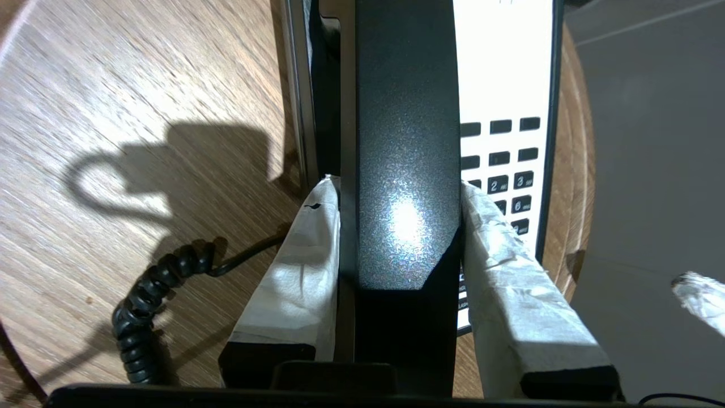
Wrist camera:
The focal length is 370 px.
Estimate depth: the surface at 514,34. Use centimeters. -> 19.3 centimeters
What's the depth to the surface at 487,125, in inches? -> 7.8 inches
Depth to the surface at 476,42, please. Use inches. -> 7.4 inches
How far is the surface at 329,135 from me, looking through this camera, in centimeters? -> 17.3 centimeters
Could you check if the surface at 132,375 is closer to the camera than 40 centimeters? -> yes
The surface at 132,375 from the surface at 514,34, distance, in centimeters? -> 26.8 centimeters
